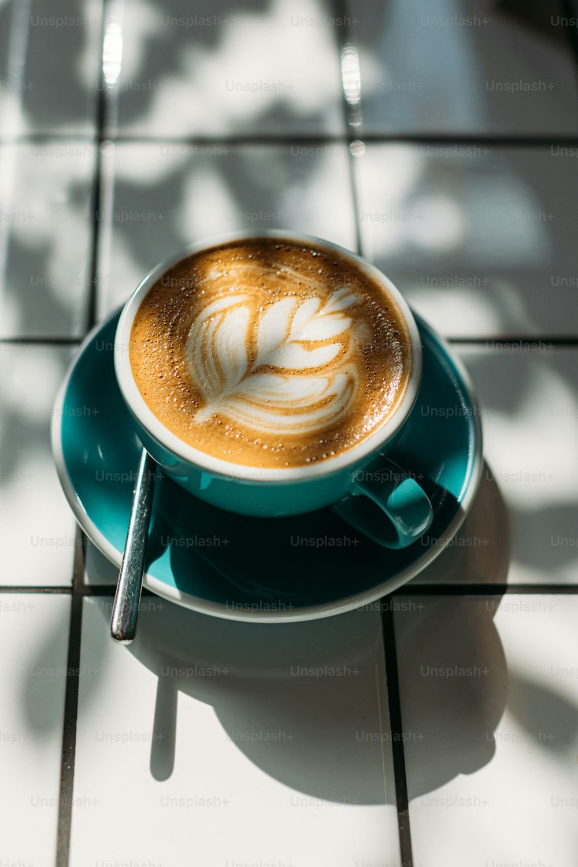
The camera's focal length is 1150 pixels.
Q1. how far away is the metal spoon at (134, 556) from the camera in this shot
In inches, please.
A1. 15.4 in.

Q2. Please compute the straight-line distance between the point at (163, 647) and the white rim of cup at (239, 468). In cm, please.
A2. 8.4 cm.

